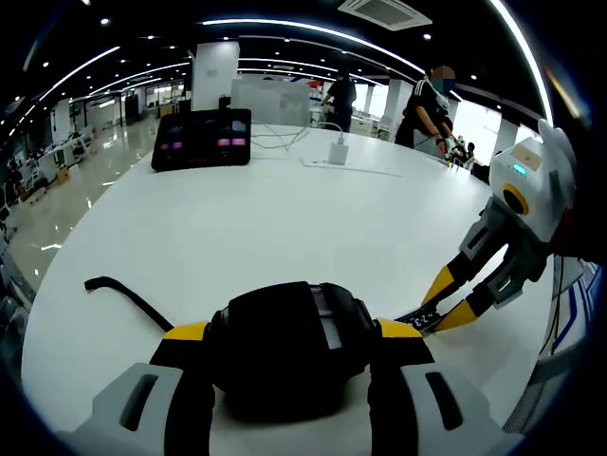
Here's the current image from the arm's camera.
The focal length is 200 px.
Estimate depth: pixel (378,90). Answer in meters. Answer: Around 4.810 meters.
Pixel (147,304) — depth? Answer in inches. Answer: Around 4.7 inches.
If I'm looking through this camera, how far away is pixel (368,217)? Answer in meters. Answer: Around 0.307 meters.
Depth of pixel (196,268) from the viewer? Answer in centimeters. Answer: Around 18.3 centimeters.
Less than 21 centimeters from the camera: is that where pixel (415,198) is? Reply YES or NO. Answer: NO.
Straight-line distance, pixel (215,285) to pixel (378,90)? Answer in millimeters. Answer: Around 6946 millimeters.
